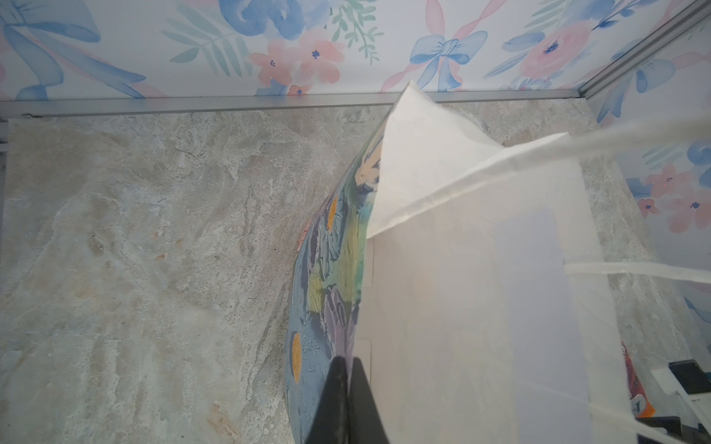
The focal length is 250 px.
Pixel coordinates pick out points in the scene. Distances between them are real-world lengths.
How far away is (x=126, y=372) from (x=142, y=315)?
2.23 inches

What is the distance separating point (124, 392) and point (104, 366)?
0.116ft

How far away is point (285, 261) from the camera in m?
0.35

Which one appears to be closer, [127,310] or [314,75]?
[127,310]

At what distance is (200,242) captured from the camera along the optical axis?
32.9cm

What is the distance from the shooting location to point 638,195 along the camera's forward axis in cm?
62.3

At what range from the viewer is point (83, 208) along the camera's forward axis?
12.04 inches

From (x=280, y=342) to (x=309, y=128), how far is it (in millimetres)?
308

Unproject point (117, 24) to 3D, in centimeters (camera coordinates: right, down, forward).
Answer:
(-26.6, -21.9, 28.5)

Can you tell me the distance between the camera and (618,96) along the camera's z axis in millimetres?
623

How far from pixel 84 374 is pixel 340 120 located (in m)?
0.45

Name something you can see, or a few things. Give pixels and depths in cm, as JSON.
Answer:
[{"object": "printed wall", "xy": [319, 63], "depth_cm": 39.9}]

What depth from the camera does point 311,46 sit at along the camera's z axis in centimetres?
37.0

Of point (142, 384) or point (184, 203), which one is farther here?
point (184, 203)

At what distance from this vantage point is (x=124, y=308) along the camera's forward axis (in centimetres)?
29.1

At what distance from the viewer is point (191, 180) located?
1.136 feet

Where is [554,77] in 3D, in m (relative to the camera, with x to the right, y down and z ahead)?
(0.492, -0.338, 0.596)

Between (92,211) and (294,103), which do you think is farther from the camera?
(294,103)
